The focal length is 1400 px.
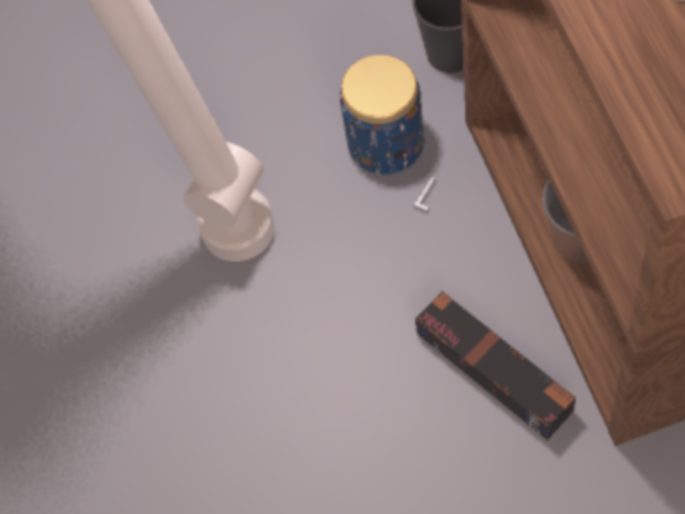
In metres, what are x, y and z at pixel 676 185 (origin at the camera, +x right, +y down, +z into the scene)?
(0.243, -0.052, 1.006)

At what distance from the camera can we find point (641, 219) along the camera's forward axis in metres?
1.250

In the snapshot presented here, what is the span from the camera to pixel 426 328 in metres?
1.446

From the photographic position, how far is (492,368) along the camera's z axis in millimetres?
1418

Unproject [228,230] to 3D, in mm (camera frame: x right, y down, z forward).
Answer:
(-122, -29, 1514)

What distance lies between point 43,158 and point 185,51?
8.27 inches

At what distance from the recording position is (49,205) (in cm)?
160.1

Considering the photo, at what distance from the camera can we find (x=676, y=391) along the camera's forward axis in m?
1.326

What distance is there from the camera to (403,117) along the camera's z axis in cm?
149.1

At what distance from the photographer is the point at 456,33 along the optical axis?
1549 millimetres

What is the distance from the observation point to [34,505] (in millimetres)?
1438

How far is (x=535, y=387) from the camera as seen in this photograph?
1.404m

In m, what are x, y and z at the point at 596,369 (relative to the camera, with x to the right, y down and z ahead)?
(0.260, 0.116, 1.429)
